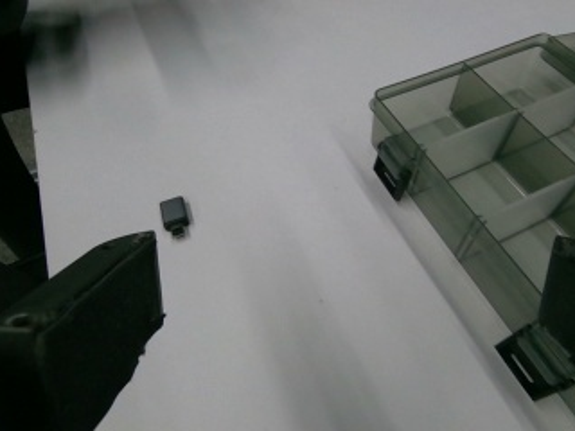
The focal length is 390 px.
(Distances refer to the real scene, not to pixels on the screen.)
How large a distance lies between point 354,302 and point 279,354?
0.05 metres

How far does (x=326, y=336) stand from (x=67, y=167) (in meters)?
0.21

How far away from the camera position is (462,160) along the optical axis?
0.22 meters

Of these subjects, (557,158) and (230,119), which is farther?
(230,119)

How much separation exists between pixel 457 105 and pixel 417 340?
6.14 inches

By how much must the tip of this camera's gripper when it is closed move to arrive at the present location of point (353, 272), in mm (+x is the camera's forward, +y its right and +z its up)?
(99, 20, -24)

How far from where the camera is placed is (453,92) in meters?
0.25

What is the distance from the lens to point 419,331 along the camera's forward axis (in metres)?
0.19

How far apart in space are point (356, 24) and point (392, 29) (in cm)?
3.2

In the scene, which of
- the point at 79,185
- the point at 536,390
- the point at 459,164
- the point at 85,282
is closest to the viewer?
the point at 85,282

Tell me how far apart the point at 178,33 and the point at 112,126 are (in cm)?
11.7

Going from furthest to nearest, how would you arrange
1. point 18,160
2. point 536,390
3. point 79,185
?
1. point 18,160
2. point 79,185
3. point 536,390

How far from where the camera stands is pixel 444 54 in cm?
30.2

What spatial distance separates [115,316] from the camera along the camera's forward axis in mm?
73

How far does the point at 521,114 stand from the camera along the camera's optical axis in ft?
0.67

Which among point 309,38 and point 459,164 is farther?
point 309,38

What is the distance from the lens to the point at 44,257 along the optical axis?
1.446ft

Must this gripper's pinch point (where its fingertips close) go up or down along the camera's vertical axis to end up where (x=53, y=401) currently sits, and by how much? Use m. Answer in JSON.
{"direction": "down", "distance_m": 0.020}

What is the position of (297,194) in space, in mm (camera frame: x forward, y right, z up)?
(243, 7, 13)

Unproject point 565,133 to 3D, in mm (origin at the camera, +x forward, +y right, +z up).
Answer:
(246, 183, 54)

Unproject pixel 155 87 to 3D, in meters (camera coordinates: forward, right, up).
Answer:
(0.313, -0.103, 0.101)

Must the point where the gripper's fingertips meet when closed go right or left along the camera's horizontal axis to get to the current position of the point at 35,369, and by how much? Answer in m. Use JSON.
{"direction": "left", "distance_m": 0.051}

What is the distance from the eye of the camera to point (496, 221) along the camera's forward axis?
0.18m

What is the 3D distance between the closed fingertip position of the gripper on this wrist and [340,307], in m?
0.10

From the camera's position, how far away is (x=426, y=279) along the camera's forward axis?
0.20 meters

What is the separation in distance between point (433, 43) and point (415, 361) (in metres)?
0.25

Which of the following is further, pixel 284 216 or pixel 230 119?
pixel 230 119
